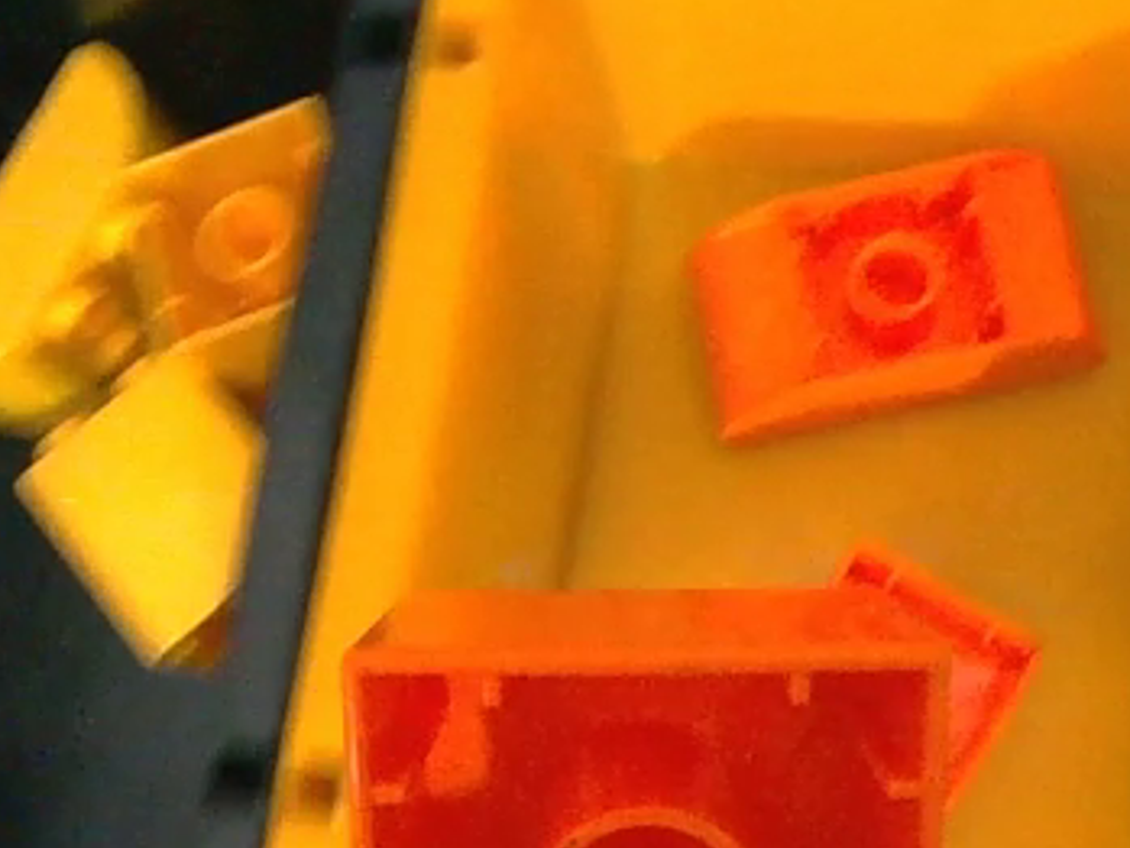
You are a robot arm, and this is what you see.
object length the red-orange lego at (921, 283) (m):
0.057
width across the red-orange lego at (921, 283) (m):
0.034
camera-to-red-orange lego at (921, 283) distance (m):
0.194
